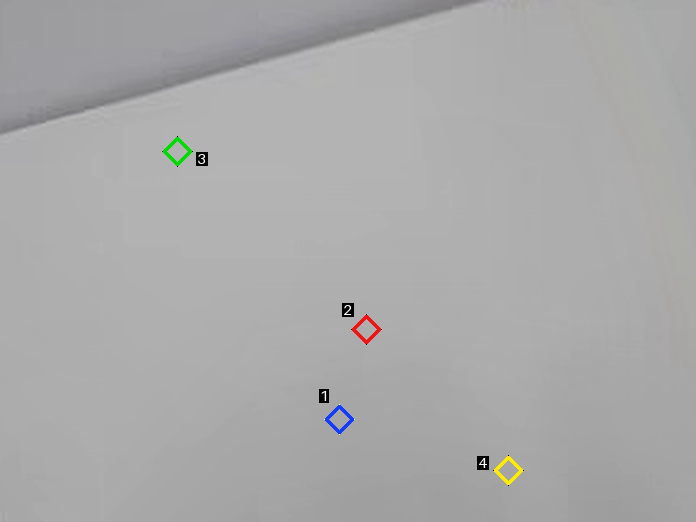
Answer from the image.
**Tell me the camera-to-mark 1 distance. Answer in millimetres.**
385mm

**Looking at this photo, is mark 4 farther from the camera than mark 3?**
no

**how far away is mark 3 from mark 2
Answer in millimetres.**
146mm

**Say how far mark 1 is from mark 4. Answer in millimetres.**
61mm

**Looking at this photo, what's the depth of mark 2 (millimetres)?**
409mm

